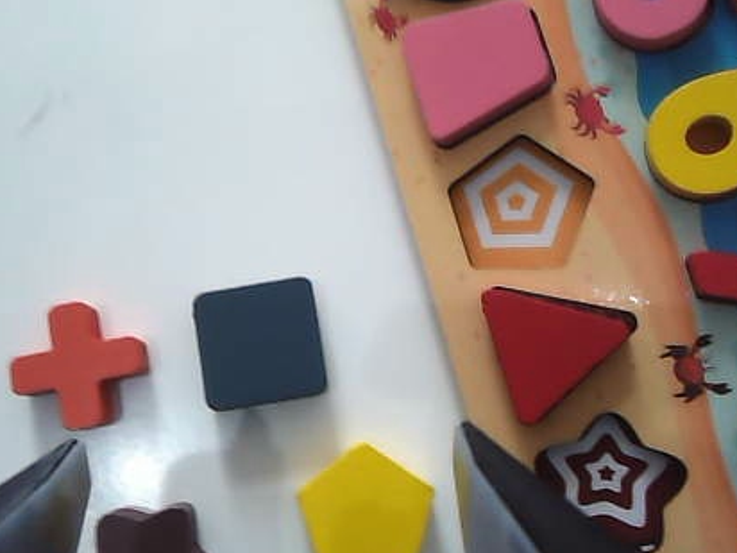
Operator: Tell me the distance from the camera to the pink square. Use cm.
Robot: 21.2 cm.
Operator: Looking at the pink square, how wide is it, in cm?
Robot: 3.4 cm.
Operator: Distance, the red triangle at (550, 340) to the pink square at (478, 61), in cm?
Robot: 7.4 cm.
